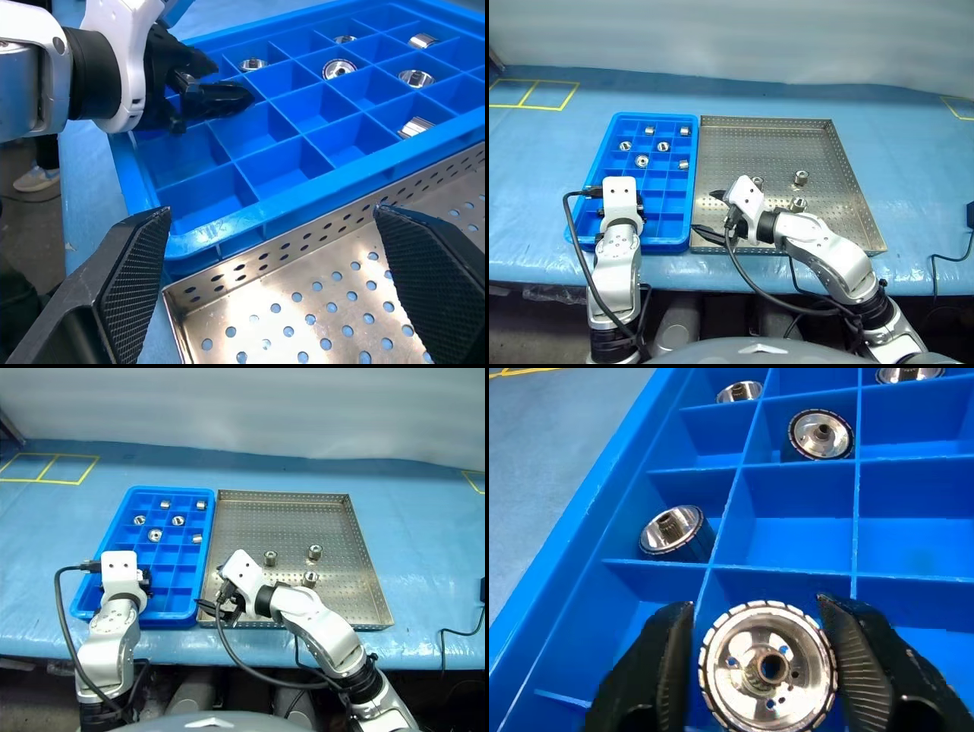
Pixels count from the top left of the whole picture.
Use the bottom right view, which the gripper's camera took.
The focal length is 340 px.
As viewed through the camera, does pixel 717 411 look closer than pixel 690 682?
No

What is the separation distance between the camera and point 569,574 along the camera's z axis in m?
0.132

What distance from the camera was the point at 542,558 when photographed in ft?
0.429

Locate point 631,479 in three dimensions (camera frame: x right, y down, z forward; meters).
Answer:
(-0.050, -0.035, 0.174)

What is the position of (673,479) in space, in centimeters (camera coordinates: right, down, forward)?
(-3.1, -3.7, 18.3)

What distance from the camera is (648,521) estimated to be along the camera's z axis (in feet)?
0.591

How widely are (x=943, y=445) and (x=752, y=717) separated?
0.183m

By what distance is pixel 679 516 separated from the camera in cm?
17.2

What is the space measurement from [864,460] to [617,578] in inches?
4.86

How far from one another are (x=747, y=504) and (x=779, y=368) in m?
0.104

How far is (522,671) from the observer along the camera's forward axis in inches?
4.28

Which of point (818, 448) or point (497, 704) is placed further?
point (818, 448)

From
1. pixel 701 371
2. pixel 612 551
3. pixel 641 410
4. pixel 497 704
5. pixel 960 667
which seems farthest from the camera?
pixel 701 371

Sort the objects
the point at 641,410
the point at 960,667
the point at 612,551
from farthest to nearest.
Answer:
the point at 641,410 > the point at 612,551 > the point at 960,667

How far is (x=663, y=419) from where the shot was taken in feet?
0.662

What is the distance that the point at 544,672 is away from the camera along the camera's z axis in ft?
0.378

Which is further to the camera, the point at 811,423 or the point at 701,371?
the point at 701,371

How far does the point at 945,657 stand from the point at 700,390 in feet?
0.696

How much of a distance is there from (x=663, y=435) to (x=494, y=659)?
0.144 metres

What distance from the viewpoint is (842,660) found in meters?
0.091

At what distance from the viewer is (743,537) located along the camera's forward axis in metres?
0.175

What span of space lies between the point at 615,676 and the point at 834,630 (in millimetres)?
60

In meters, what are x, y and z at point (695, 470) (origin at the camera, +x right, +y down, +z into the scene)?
(-0.018, -0.041, 0.177)
